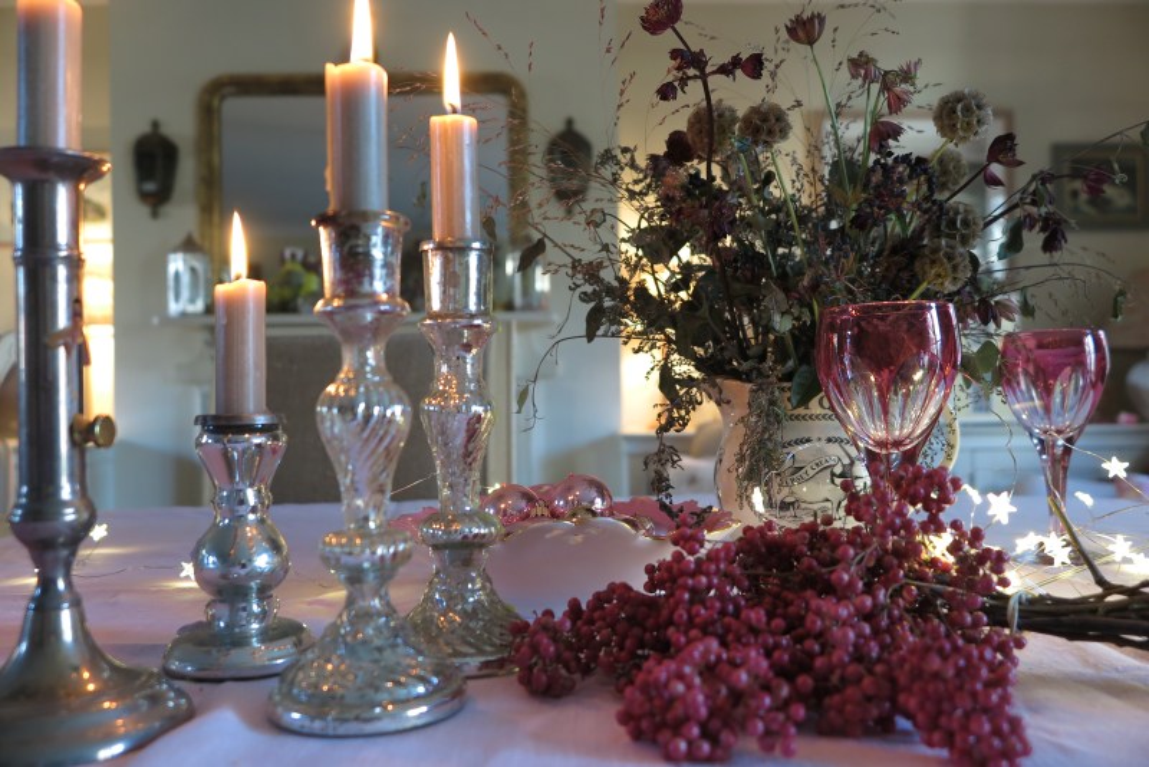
What's the camera depth reading for the candlestick base at 239,560 (mm)? No need to be exact.

858

Of the mirror glass at 292,167 and the cranberry glass goblet at 1054,397, which sits deeper in the scene?

mirror glass

what is distance of the lit white candle at 454,161 to the camera
In mm, please. No need to be exact.

849

How far does the cranberry glass goblet at 1054,397 sit from the mirror glass at 292,167 (mm)? No need to be exact.

2608

Work out which of the small mercury glass candle holder at 364,552 and the surface at 247,186 is closer to the camera.

small mercury glass candle holder at 364,552

